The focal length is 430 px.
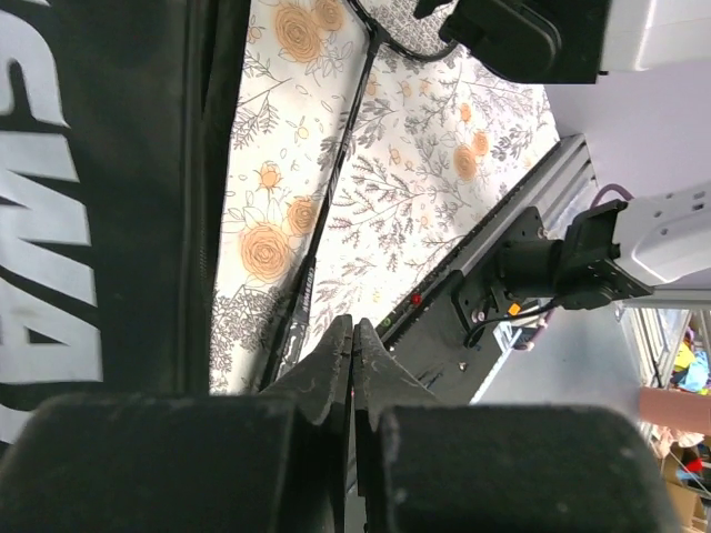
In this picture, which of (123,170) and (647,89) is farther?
(647,89)

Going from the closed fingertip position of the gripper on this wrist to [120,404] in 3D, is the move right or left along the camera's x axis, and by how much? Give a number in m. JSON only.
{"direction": "left", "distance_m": 0.017}

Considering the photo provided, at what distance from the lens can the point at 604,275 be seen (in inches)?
15.09

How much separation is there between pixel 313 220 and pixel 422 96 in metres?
0.19

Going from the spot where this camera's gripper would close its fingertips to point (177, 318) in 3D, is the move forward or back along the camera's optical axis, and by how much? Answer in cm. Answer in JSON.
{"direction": "forward", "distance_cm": 6.5}

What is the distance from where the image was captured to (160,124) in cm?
20.3

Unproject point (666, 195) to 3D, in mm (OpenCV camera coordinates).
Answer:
(250, -60, 347)

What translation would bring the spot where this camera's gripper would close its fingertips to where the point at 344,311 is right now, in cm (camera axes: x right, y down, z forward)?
(-0.8, 1.4, 20.2)

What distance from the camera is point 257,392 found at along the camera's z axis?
29.5 centimetres

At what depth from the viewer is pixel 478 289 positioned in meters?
0.45

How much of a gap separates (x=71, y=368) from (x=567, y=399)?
0.59 m

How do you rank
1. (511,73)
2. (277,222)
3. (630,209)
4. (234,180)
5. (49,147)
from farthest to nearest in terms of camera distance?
(630,209)
(277,222)
(234,180)
(511,73)
(49,147)

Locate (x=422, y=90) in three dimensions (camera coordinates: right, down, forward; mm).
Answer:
(64, -177, 424)

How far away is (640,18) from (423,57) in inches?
10.04

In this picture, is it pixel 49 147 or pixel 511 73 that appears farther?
pixel 511 73

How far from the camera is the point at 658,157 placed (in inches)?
24.30

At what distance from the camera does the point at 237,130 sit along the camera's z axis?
29.6 cm

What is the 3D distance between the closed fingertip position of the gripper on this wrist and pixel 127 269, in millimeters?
127

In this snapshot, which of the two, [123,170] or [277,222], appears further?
[277,222]

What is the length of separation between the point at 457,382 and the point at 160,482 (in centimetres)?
43.2

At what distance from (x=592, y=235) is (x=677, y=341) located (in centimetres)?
77.7

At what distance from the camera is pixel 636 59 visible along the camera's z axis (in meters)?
0.21

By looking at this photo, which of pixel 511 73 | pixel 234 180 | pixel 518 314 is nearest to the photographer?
pixel 511 73

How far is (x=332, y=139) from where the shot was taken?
0.35 metres

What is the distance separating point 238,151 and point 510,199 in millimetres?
350

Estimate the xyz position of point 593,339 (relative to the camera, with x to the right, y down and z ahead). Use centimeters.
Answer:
(36.3, 10.5, 66.0)

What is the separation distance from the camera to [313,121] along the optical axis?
1.108 feet
